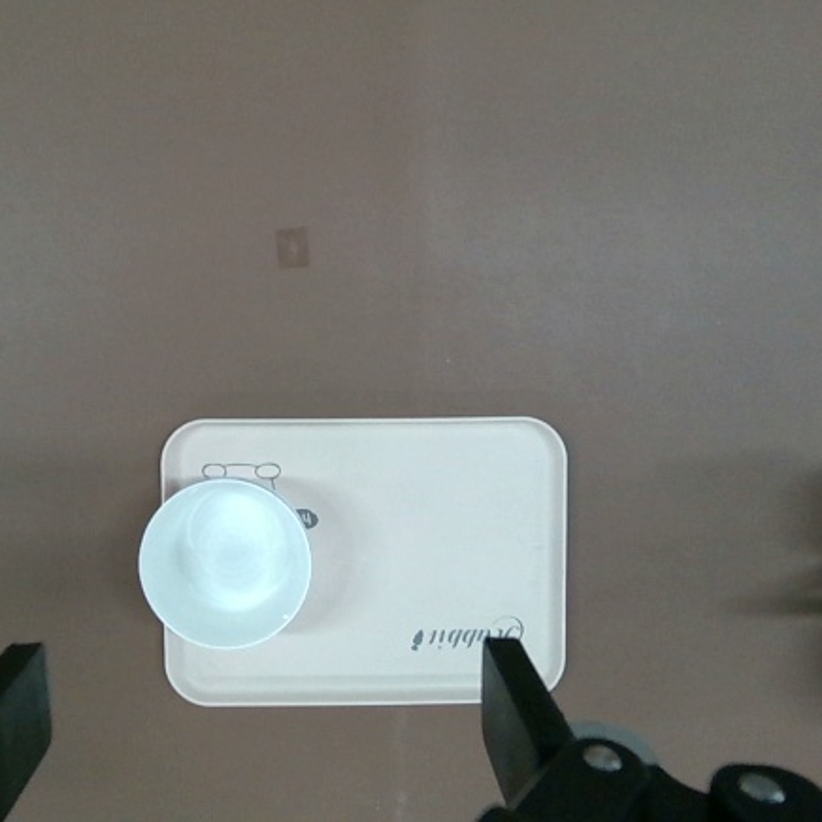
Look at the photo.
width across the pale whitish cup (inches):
5
